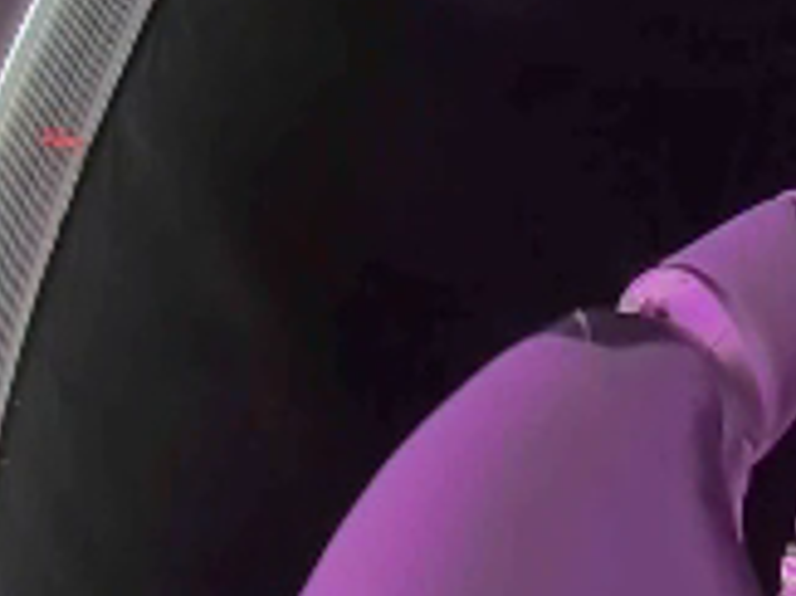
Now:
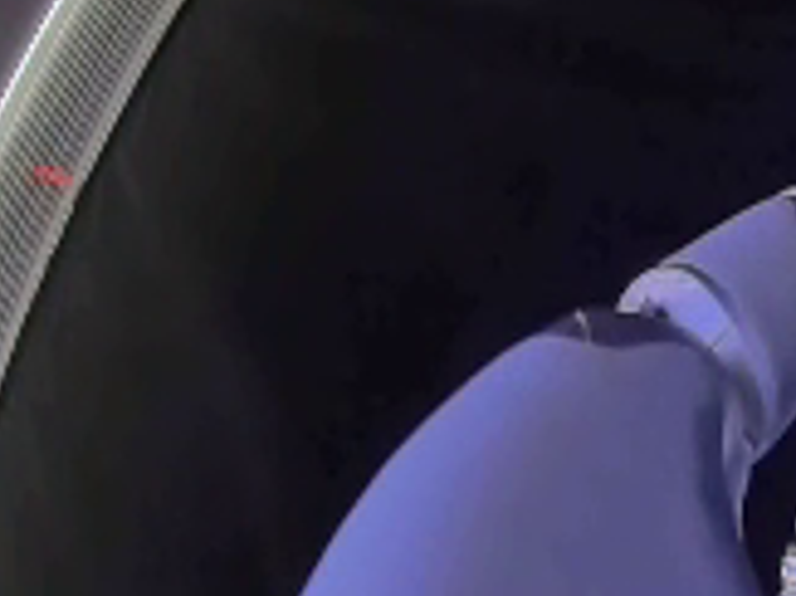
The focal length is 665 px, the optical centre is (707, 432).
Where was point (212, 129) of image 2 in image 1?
[216, 72]
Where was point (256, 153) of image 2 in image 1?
[262, 90]
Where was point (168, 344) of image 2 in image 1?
[183, 290]
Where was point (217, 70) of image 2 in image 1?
[218, 15]
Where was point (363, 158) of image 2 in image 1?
[372, 80]
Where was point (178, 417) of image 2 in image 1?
[197, 361]
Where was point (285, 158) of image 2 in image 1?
[292, 90]
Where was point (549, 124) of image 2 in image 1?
[560, 25]
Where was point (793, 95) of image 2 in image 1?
out of view
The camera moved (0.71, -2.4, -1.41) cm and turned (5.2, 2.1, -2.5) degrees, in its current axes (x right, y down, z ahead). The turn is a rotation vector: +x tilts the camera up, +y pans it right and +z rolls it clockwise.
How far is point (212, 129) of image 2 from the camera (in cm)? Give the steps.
In image 1: (216, 72)
Lens distortion: too large to triangulate
Depth by eye ≈ 82.8 cm
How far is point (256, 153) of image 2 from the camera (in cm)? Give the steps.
In image 1: (262, 90)
Lens distortion: too large to triangulate
Depth by eye ≈ 78.7 cm
